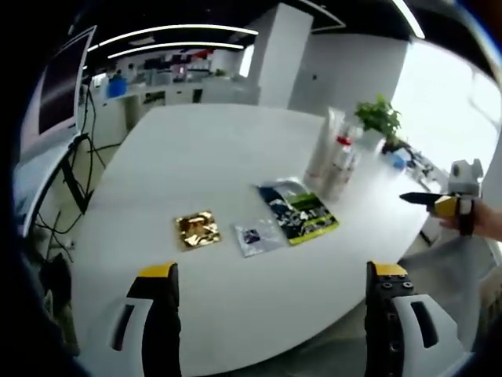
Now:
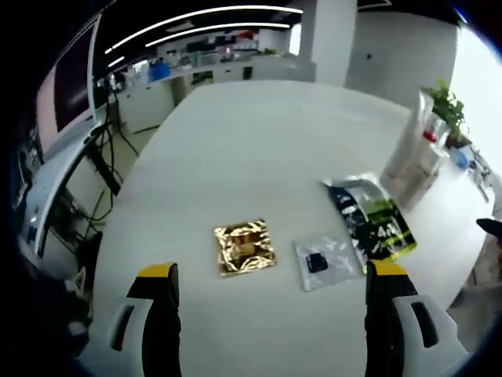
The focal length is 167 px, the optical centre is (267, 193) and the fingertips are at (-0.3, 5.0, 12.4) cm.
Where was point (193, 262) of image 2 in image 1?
[157, 245]
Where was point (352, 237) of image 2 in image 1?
[278, 220]
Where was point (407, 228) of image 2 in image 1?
[328, 212]
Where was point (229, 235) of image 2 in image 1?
[185, 222]
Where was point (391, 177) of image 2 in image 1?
[311, 176]
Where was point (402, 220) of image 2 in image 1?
[323, 206]
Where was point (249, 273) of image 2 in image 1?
[202, 247]
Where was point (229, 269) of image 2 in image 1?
[186, 245]
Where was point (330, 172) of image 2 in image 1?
[261, 177]
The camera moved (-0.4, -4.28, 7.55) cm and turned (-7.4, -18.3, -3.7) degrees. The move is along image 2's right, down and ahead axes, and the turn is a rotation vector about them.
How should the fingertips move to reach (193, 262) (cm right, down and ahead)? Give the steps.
Match in image 1: (157, 245)
Lens distortion: large, but it has little effect on this depth
With the camera's turn undone = (157, 245) rotated by (7.4, 18.3, 3.7) degrees = (222, 212)
Disparity in y = 212 - 262 = -50 px
Pixels from centre = 212 - 193 = 19 px
Depth = (focal length × move down - pixels from centre × move ahead) / disparity = (167 × (-4.28) - 19 × 7.55) / (-50) = (-714.76 - 143.45) / (-50) = -858.21 / (-50) = 17.2 cm
Right of the camera ≈ -8.8 cm
Down from the camera ≈ 8.3 cm
From the fingertips = (right, down, depth) - fingertips = (-8.8, 8.3, 17.2) - (-0.3, 5.0, 12.4) = (-8.5, 3.3, 4.8) cm
If I closed now, would that point be between the fingertips? no
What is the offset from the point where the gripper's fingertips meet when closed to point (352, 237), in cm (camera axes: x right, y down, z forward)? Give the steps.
Match in image 1: (278, 220)
Lens distortion: too large to triangulate
Estimated depth ≈ 18.8 cm
Right of the camera ≈ 10.9 cm
Down from the camera ≈ 5.7 cm
From the fingertips = (right, down, depth) - fingertips = (10.9, 5.7, 18.8) - (-0.3, 5.0, 12.4) = (11.2, 0.7, 6.4) cm
If I closed now, would that point be between the fingertips? no
